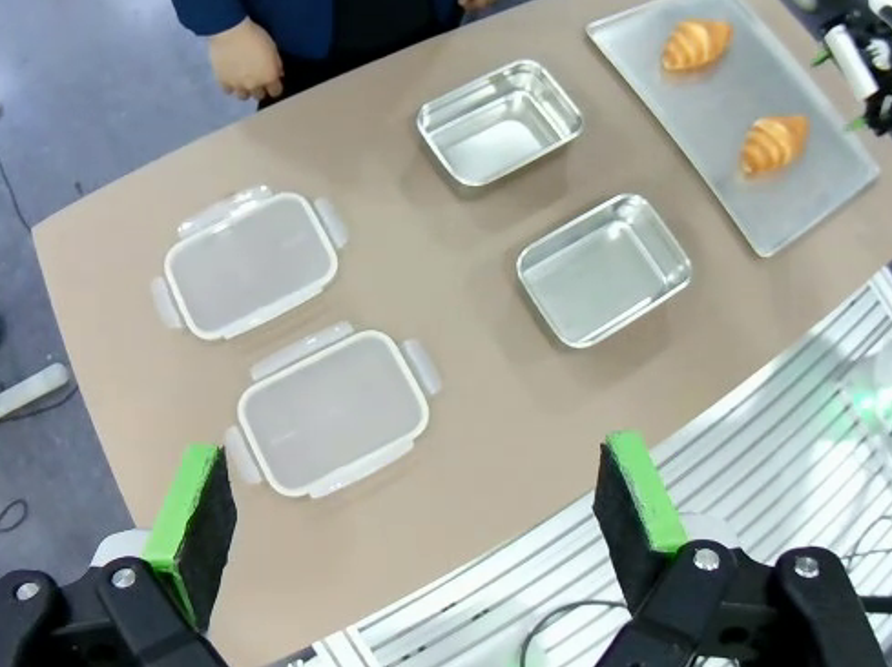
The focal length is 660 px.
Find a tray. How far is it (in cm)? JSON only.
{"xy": [705, 108], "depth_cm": 85.3}
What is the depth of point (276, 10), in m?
0.80
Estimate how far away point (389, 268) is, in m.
0.75
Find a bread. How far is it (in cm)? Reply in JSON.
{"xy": [697, 44], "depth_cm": 84.1}
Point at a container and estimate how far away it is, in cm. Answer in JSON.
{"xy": [332, 409], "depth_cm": 69.4}
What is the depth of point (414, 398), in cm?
70.0
